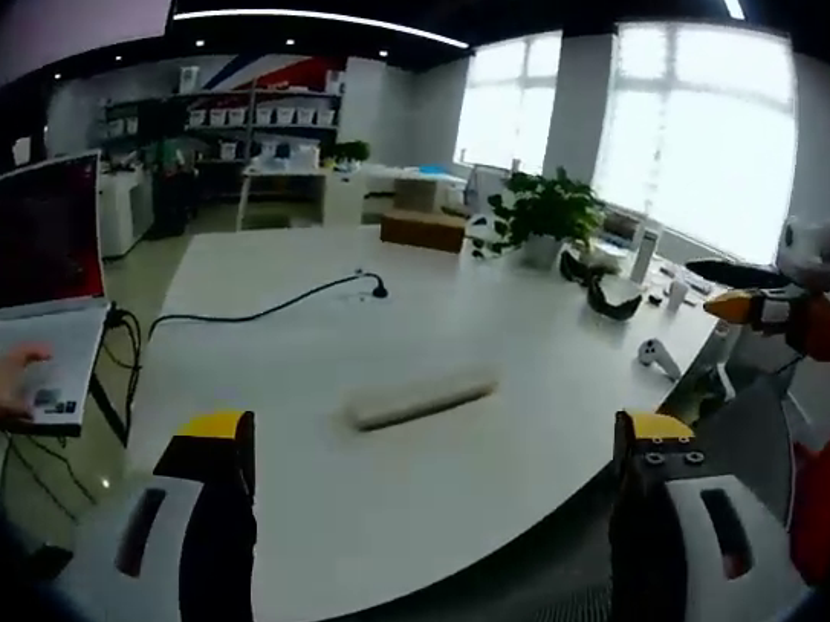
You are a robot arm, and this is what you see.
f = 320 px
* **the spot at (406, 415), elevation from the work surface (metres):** 0.000
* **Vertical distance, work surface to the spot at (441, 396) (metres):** 0.015
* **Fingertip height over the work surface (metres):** 0.269
